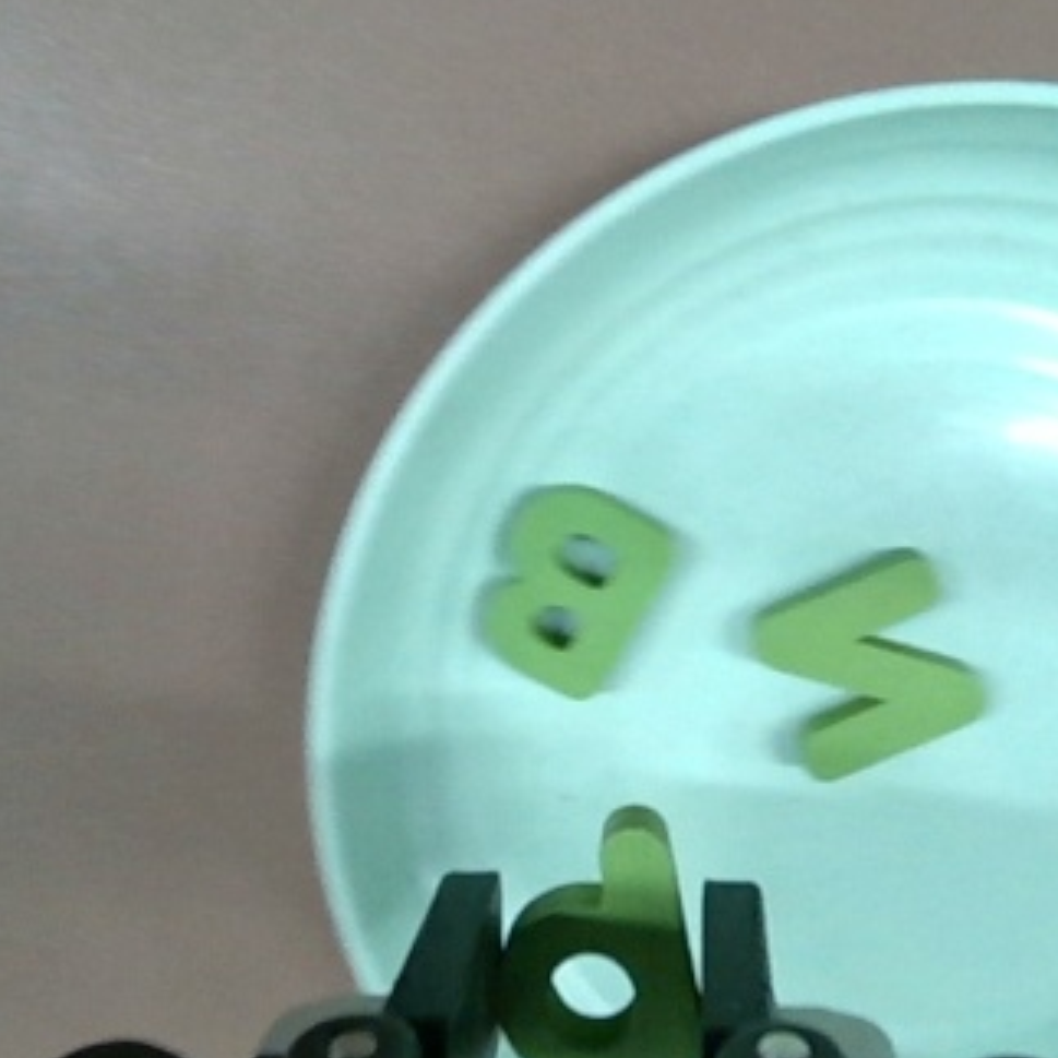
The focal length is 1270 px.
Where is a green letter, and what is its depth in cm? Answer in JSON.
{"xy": [912, 699], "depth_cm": 20.6}
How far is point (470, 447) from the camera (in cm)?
19.2
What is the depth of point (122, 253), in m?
0.204
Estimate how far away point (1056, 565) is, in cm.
20.7
